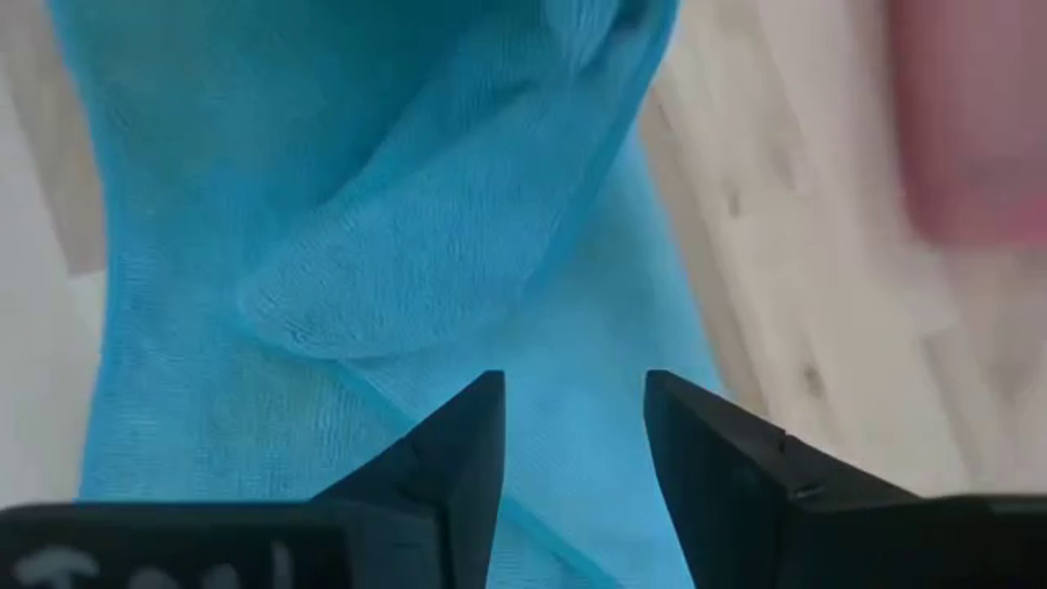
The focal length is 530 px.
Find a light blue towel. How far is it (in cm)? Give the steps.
Location: (390, 234)
Opposite edges: (110, 293), (689, 293)
Size in pixels = 689 - 110 = 579 px
Physical size ≈ 19.7 cm
Depth = focal length · physical size / size in pixels = 530 · 19.7 / 579 = 18.0 cm
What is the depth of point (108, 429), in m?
0.17
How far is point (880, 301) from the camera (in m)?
0.21
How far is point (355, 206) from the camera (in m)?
0.17
